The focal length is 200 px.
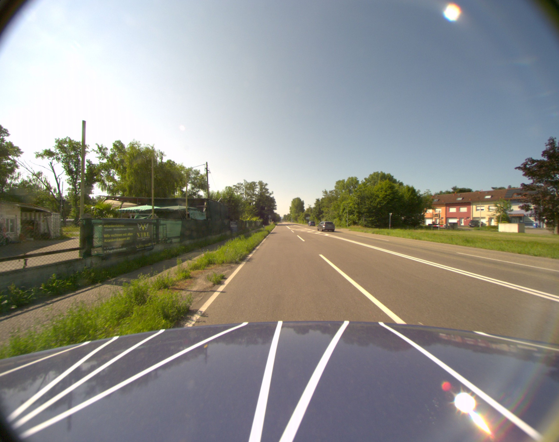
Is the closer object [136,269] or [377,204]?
[136,269]

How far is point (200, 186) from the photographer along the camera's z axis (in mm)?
63494

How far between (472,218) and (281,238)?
61284mm

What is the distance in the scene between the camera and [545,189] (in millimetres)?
19475

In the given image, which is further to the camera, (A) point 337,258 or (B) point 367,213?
(B) point 367,213

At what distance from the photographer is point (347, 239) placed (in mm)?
15890

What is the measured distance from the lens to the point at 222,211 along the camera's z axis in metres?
20.4

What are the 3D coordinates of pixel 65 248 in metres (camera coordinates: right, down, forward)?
(-14.34, 1.71, 13.07)

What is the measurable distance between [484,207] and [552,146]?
39.7 meters

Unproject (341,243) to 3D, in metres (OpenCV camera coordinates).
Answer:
(4.16, 1.37, 13.35)

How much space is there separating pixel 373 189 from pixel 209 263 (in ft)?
134

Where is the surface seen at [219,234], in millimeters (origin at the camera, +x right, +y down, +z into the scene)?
(-5689, 1036, 18168)

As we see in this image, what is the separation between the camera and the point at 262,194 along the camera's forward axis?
2961 inches

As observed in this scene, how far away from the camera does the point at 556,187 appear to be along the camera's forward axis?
20.1 meters

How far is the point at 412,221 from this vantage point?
127 ft

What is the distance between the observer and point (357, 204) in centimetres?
4302

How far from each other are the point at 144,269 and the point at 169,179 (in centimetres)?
2096

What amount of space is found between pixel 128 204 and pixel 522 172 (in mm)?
42141

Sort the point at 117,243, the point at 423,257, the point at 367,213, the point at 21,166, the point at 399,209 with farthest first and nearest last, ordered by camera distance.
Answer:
the point at 21,166
the point at 367,213
the point at 399,209
the point at 423,257
the point at 117,243

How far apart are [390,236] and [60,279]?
22839mm

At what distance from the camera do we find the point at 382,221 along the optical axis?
3869 cm

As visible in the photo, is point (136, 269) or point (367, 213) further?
point (367, 213)

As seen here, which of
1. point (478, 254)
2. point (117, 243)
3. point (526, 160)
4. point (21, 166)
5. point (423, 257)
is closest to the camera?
point (117, 243)
